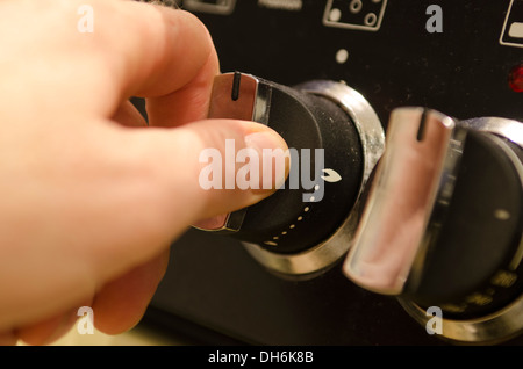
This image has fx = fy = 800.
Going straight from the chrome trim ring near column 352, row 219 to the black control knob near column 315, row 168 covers 1.1 in.
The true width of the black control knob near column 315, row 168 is 1.8 in.
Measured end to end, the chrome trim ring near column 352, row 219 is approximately 2.0 in.
